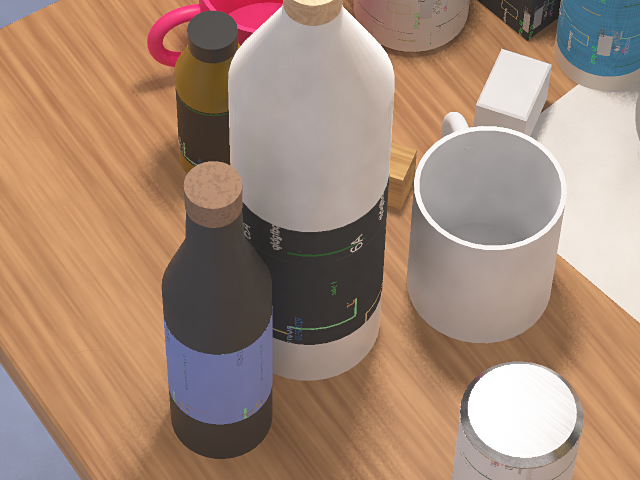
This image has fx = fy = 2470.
- I'd like the distance from the camera to the spot at pixel x=52, y=195.
- Approx. 5.1 ft.
- I'd like the distance from the camera to the spot at pixel x=23, y=476.
- Approx. 8.2 ft.
- I'd like the distance from the camera to the mug seen at x=487, y=209.
- Approx. 5.0 ft.
- I'd like the distance from the camera to the block seen at x=513, y=93.
- Approx. 5.1 ft.
- I'd like the distance from the camera to the spot at pixel x=187, y=338.
- Approx. 4.4 ft.
- I'd like the distance from the camera to the spot at pixel x=586, y=329.
- Approx. 4.9 ft.
- Guess how far the bottle seen at x=205, y=89 is from the lens.
- Approx. 4.8 ft.
- camera to the spot at pixel x=550, y=160 distance pls
- Approx. 4.7 ft.
